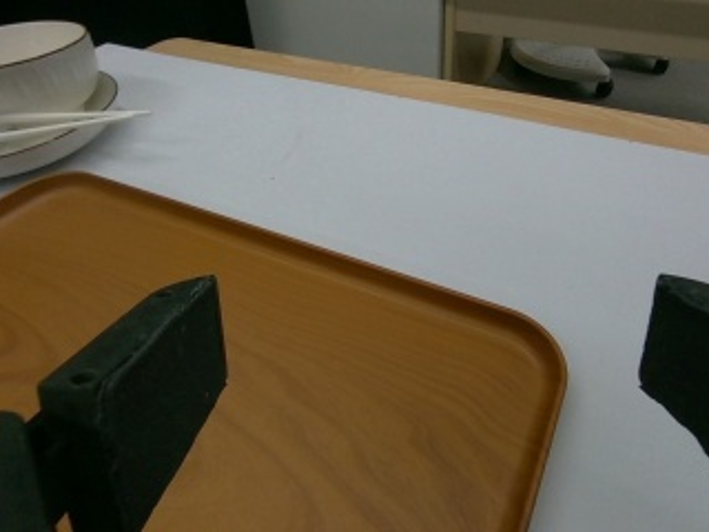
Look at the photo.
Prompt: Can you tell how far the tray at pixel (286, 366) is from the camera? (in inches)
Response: 9.2 in

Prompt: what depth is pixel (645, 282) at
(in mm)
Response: 254 mm

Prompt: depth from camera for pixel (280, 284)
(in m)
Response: 0.275 m

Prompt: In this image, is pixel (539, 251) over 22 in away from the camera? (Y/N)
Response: N

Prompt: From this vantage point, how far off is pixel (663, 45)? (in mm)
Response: 1097 mm

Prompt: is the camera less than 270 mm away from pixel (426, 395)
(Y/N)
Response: Y

